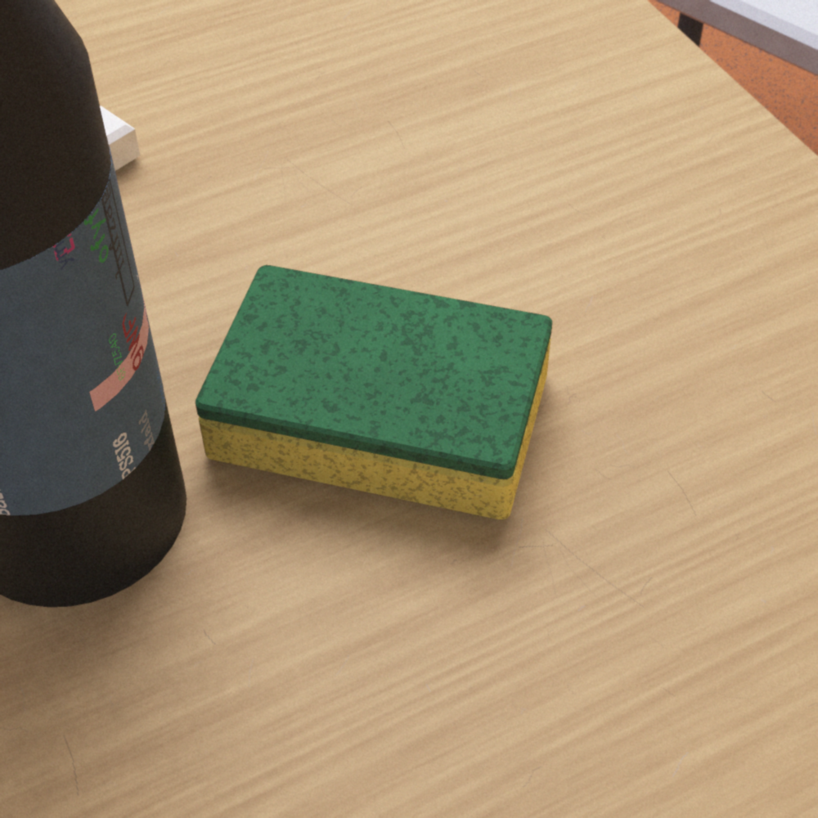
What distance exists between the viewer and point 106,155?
0.27m

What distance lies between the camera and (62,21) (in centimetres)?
25.4

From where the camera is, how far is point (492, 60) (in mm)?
489

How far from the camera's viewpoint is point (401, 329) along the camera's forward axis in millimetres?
371

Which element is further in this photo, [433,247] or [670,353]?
[433,247]

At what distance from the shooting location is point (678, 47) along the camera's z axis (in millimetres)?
493

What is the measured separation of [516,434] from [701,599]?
6.2cm

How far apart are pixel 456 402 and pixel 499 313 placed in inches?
1.34

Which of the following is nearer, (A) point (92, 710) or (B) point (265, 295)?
(A) point (92, 710)

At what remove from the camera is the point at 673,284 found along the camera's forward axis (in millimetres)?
416

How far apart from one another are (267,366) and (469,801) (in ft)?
0.41

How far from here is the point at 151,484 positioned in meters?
0.33

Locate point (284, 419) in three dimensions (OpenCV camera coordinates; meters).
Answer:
(-0.032, 0.003, 0.351)

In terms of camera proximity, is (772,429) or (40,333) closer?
(40,333)

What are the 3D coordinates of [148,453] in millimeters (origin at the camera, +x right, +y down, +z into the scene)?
(-62, 11, 325)

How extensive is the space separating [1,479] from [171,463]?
50 millimetres

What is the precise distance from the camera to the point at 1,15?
235 millimetres
